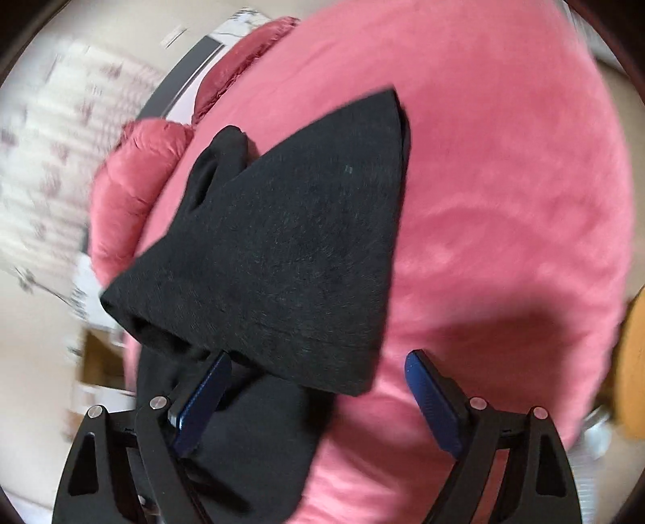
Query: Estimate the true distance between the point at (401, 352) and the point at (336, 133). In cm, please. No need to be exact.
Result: About 17 cm apart.
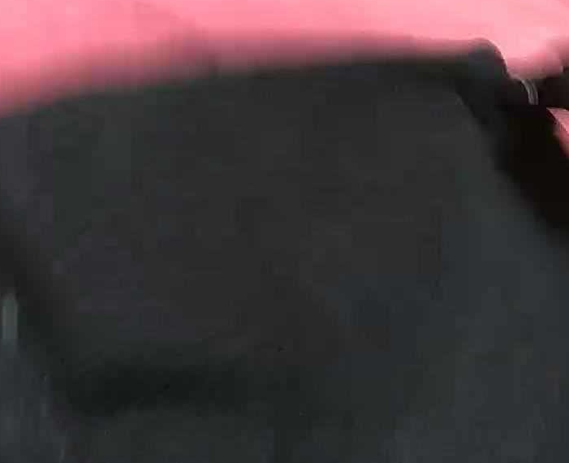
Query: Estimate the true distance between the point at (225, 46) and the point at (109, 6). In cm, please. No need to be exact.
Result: About 8 cm apart.
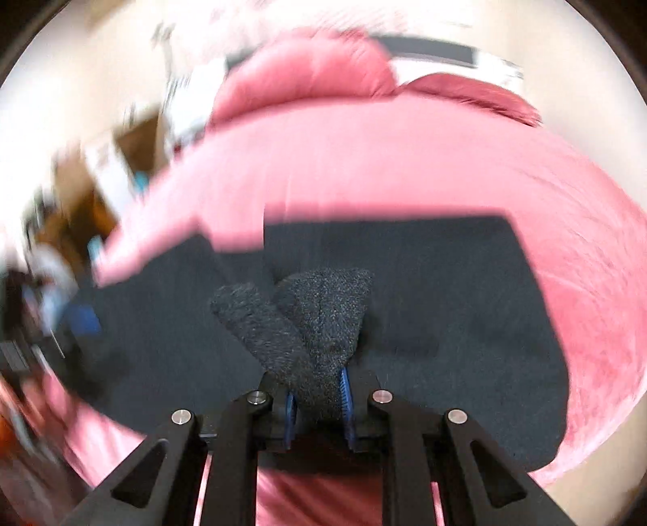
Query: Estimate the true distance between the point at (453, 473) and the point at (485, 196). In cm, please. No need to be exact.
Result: About 37 cm apart.
